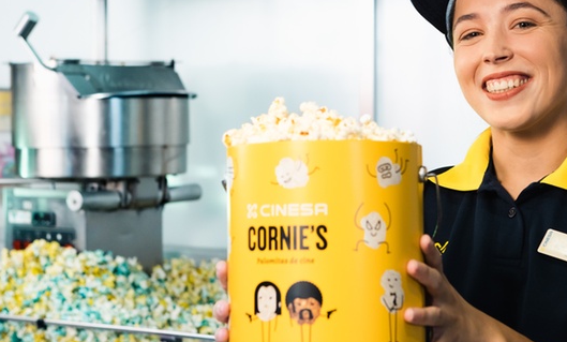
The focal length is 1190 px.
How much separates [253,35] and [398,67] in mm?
466

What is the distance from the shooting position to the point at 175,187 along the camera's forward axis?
3.04m

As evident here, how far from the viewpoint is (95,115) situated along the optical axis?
275 cm

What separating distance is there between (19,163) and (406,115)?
0.95m

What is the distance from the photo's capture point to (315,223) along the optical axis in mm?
913

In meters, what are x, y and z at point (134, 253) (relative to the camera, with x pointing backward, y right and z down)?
(-2.94, -0.37, 0.20)

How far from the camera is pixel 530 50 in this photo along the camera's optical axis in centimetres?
120

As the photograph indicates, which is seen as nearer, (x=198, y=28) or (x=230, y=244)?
(x=230, y=244)

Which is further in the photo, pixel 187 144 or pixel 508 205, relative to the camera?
pixel 187 144

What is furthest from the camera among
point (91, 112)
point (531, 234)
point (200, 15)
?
point (200, 15)

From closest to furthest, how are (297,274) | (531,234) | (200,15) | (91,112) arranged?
(297,274)
(531,234)
(91,112)
(200,15)

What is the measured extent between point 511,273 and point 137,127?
163 centimetres

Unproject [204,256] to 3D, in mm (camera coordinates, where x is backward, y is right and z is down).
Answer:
(-3196, -212, 230)

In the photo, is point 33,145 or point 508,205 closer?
point 508,205

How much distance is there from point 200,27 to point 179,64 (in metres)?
0.13

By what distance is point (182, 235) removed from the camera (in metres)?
3.24

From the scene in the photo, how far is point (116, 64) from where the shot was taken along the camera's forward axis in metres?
2.97

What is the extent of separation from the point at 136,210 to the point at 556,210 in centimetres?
179

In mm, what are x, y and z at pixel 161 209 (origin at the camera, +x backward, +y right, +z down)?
(-2997, -306, 97)

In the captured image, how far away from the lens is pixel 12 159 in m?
3.17

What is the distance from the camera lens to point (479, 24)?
1229 mm

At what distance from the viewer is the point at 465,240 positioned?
1339mm

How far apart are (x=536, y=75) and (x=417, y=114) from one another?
170 cm
